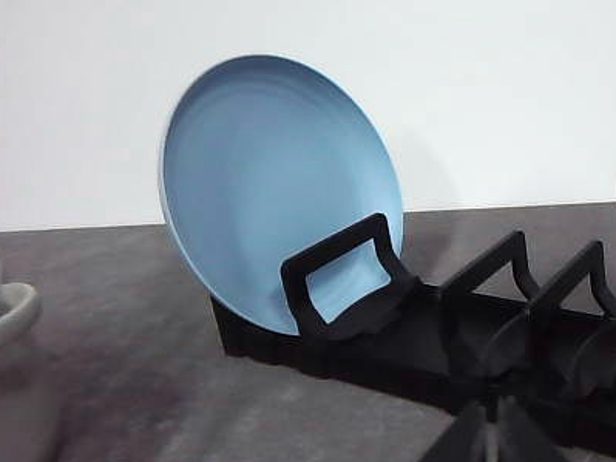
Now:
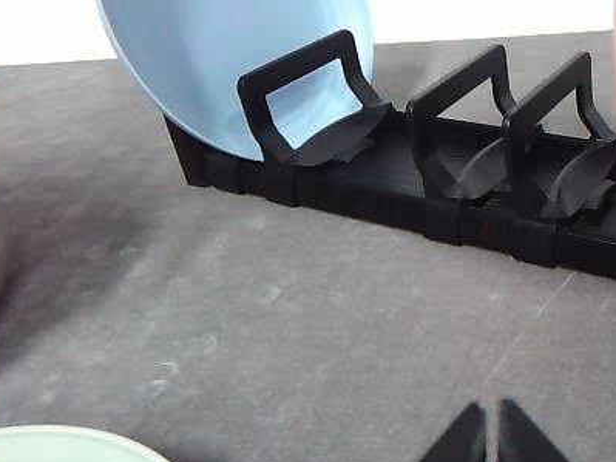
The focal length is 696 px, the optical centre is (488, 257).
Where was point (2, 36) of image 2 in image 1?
[59, 203]
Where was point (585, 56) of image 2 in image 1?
[598, 245]
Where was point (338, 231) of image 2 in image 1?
[365, 405]
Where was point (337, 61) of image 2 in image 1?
[370, 240]
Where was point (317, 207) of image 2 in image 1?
[346, 380]
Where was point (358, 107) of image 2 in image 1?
[388, 280]
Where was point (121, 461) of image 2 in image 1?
out of view
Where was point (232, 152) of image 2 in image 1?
[270, 328]
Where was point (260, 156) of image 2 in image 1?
[295, 332]
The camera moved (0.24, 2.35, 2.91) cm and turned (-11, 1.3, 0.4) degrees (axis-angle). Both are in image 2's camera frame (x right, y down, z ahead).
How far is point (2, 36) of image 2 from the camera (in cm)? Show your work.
In image 1: (59, 203)
Lens distortion: small
Without the rotation = (59, 203) rotated by (11, -1.3, -0.4) degrees = (21, 66)
Shift in y = 66 - 36 = 30 px
Pixels from centre = 66 - 257 = -191 px
Depth = (focal length · move down - pixels from centre · move ahead) / shift = (696 · 2.35 - (-191) · 2.91) / 30 = (1635.6 - (-555.81)) / 30 = 2191.41 / 30 = 73.0 cm
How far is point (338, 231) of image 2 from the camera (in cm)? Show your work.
In image 1: (365, 405)
Lens distortion: small
Without the rotation = (365, 405) rotated by (11, -1.3, -0.4) degrees = (352, 270)
Shift in y = 270 - 231 = 39 px
Pixels from centre = 270 - 257 = 13 px
Depth = (focal length · move down - pixels from centre · move ahead) / shift = (696 · 2.35 - 13 · 2.91) / 39 = (1635.6 - 37.83) / 39 = 1597.77 / 39 = 41.0 cm
